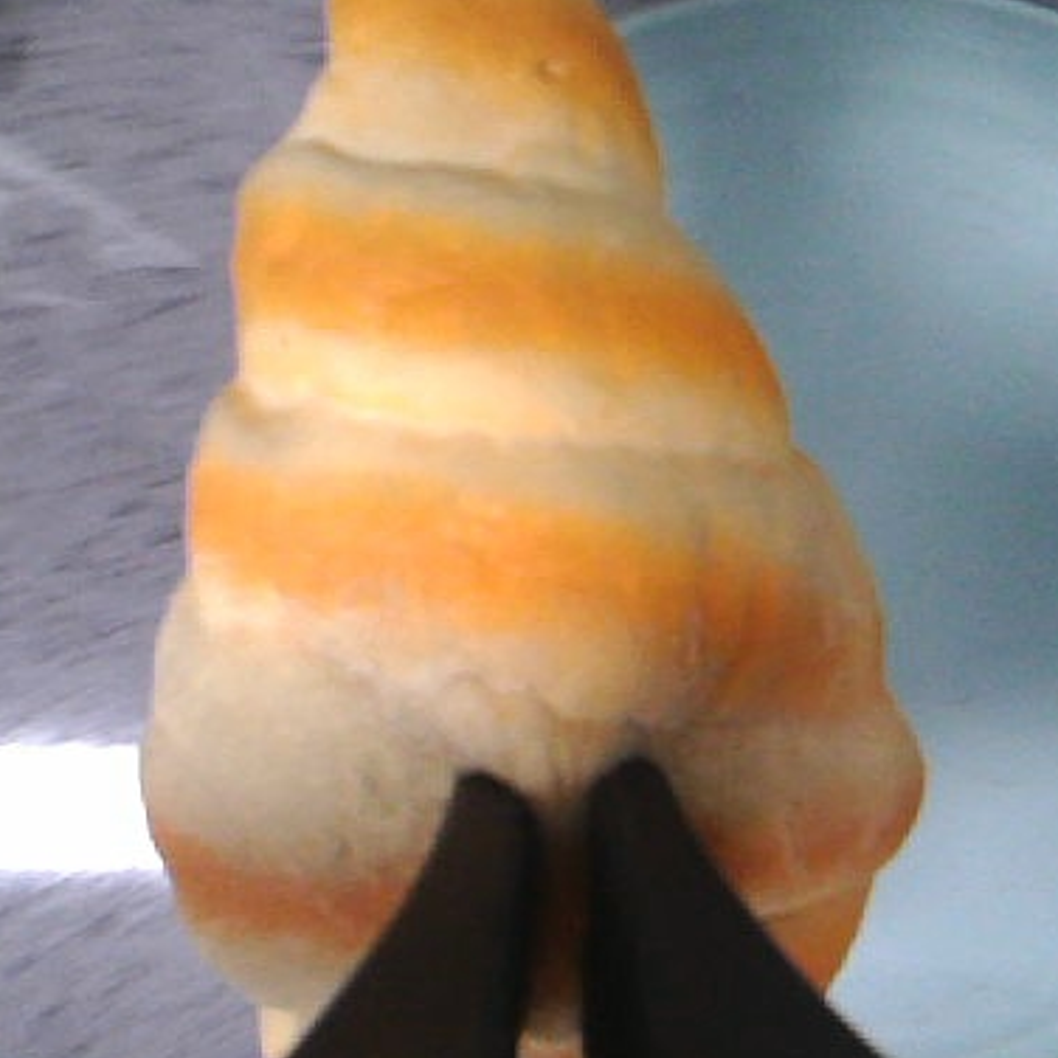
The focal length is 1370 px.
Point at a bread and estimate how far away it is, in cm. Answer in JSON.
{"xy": [513, 530], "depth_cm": 12.3}
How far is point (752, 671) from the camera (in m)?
0.13
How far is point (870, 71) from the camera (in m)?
0.23
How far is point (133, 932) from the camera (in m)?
0.25
